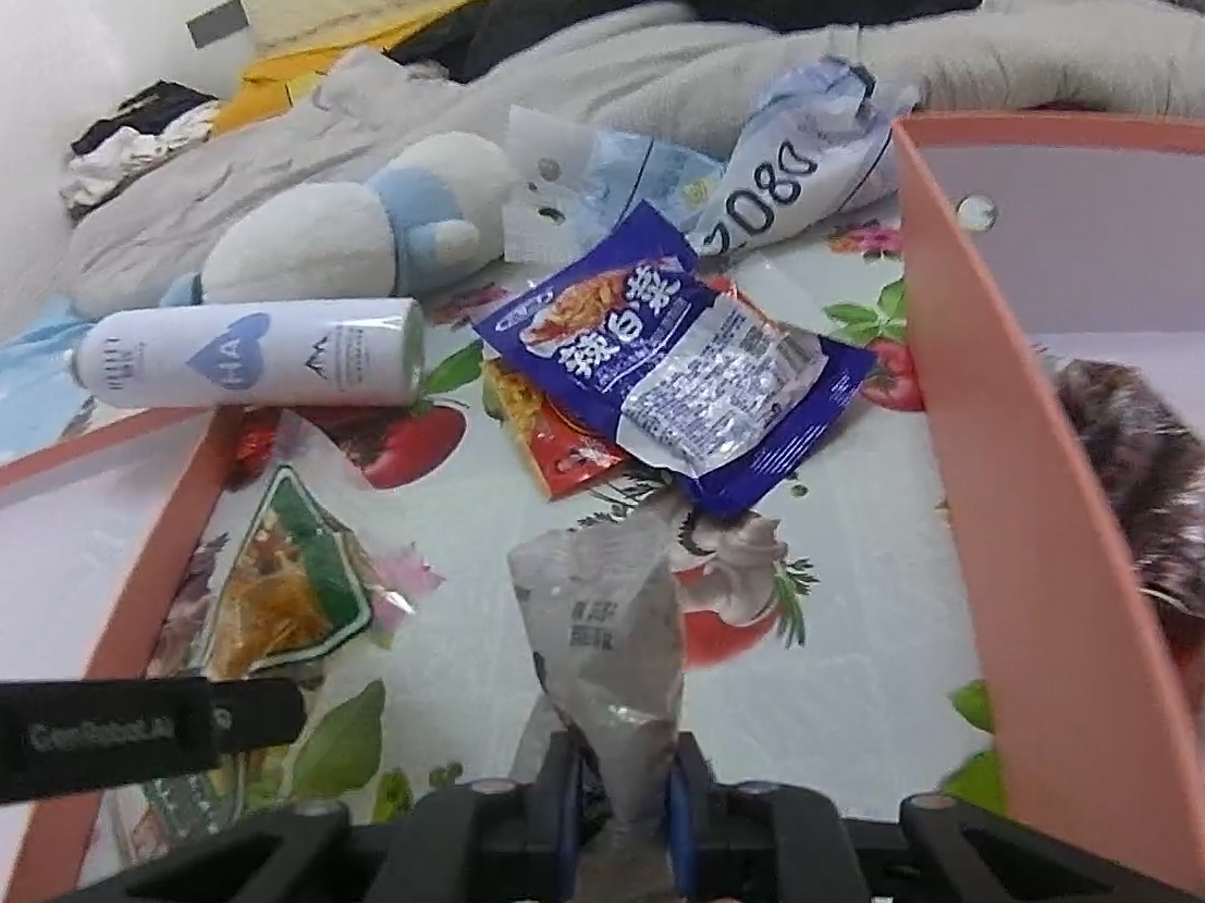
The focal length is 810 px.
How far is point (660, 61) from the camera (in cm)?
58.6
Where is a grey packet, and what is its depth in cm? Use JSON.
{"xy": [593, 589], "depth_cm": 12.7}
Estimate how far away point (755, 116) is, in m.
0.429
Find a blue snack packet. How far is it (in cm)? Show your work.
Location: (721, 397)
Edges: (609, 438), (714, 288)
Size in the image = √((714 − 609)² + (438 − 288)²) = 183 px
True size ≈ 8.2 cm
Depth = focal length × true size ÷ size in the image = 810 × 8.2 ÷ 183 = 36.3 cm
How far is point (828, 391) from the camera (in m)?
0.338
